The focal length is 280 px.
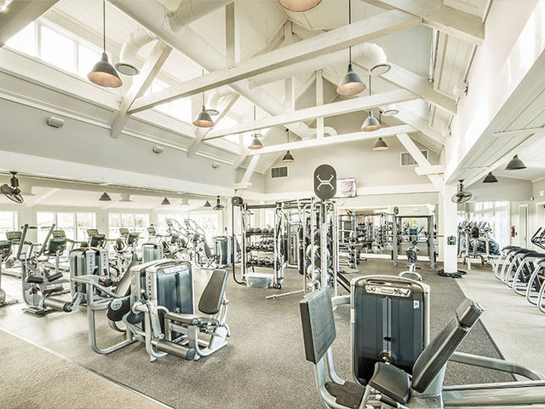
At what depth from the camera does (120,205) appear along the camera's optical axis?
42.8 feet

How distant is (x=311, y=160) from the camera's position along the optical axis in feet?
38.7

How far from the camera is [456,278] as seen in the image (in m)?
7.04

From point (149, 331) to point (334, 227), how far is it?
12.8 feet

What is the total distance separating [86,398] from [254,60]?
4.41m

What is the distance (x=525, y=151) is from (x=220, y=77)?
6739 millimetres

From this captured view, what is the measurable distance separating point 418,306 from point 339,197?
30.1 feet

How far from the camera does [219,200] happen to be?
36.6 ft

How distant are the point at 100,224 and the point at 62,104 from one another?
8512 millimetres

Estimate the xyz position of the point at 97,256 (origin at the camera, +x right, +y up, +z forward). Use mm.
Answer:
(-3214, -960, 5119)

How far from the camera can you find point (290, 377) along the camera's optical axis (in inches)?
105

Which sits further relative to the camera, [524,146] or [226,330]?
[524,146]

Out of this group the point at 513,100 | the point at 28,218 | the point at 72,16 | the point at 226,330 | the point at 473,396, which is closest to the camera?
the point at 473,396

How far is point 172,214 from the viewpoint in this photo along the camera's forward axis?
15764 mm

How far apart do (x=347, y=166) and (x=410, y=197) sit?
2.59 metres

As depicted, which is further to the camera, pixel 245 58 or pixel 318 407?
pixel 245 58

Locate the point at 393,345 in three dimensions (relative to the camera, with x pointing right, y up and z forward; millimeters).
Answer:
(913, -1060, 2105)

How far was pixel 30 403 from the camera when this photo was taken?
91.7 inches

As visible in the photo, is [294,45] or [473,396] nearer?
[473,396]

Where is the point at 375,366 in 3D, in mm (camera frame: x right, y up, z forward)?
(695, -1089, 1880)

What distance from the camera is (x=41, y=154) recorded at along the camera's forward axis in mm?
5033

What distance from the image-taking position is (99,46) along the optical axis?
5776 millimetres

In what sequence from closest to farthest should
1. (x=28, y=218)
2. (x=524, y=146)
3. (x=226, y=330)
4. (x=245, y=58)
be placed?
(x=226, y=330), (x=524, y=146), (x=245, y=58), (x=28, y=218)
